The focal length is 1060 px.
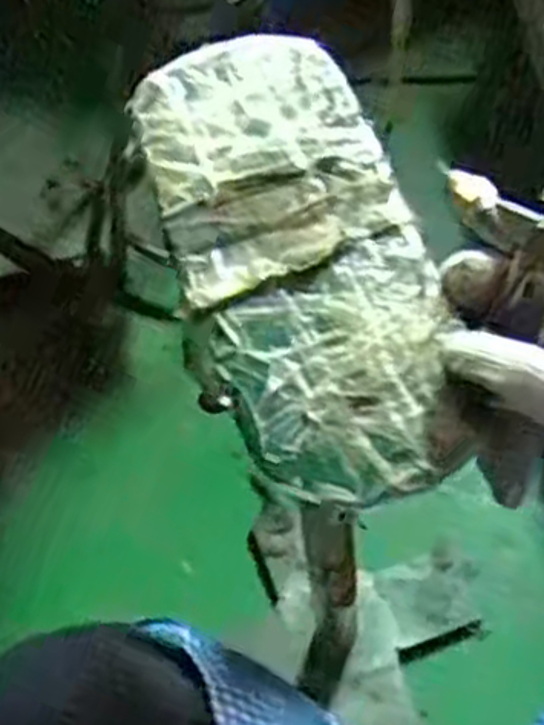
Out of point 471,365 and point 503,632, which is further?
point 503,632

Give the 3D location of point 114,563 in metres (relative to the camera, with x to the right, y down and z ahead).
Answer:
(-0.156, 0.198, 1.078)

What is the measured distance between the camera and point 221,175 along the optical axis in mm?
473

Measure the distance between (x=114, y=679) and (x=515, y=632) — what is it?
576mm

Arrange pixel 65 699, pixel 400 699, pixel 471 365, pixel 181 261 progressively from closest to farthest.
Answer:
1. pixel 471 365
2. pixel 181 261
3. pixel 65 699
4. pixel 400 699

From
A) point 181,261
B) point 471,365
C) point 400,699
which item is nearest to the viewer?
point 471,365

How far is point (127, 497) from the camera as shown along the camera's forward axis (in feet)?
3.550

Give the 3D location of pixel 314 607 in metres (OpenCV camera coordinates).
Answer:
(0.041, 0.227, 1.004)

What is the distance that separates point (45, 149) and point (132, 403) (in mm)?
460

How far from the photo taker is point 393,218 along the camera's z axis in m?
0.455

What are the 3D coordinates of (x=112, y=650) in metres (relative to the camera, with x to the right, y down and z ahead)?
(-0.082, 0.149, 0.566)

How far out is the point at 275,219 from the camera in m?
0.460

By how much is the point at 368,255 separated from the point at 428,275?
0.088 ft

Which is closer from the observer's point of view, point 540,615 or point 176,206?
point 176,206

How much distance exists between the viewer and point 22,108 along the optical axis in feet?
4.375

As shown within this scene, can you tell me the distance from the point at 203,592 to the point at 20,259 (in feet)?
1.292

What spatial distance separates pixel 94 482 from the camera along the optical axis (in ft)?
3.553

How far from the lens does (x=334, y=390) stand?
422 millimetres

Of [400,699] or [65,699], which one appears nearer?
[65,699]

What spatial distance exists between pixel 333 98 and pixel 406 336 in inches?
5.13

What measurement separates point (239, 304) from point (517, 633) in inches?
27.71

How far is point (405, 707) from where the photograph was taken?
100.6cm

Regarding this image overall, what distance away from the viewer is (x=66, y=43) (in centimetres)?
118.5
